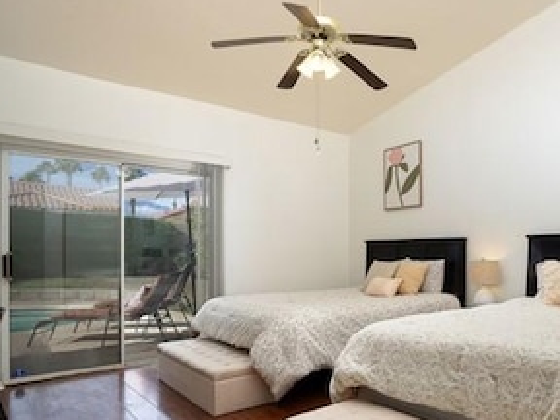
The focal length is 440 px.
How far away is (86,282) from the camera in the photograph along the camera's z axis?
4.74 metres

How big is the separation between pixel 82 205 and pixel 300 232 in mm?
2307

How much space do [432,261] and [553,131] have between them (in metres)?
1.75

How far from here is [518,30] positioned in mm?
3963

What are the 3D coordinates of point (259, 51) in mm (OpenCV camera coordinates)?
(-89, -1432, 4393)

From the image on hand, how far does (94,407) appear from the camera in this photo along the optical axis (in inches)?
141

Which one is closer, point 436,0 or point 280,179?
point 436,0

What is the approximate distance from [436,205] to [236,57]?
2503mm

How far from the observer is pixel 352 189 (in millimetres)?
6043

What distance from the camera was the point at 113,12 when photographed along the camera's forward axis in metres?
3.93

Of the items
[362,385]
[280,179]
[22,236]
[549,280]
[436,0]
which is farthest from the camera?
[280,179]

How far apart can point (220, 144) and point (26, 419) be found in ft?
10.1

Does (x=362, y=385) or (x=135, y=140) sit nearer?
(x=362, y=385)

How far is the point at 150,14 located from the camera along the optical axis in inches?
155

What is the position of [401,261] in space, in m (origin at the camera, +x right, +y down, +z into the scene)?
(1.38, 0.58, 4.63)

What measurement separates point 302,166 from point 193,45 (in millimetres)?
2054

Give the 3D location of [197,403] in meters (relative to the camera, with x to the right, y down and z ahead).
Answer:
(-0.55, 1.46, 3.41)

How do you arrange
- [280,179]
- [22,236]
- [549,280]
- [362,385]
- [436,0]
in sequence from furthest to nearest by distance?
[280,179]
[22,236]
[436,0]
[549,280]
[362,385]

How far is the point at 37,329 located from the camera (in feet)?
14.9

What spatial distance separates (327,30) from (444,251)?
2.83 meters

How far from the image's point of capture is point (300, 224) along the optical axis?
575 centimetres

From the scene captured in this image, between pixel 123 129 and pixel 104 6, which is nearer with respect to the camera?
pixel 104 6

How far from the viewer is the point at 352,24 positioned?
3861 mm
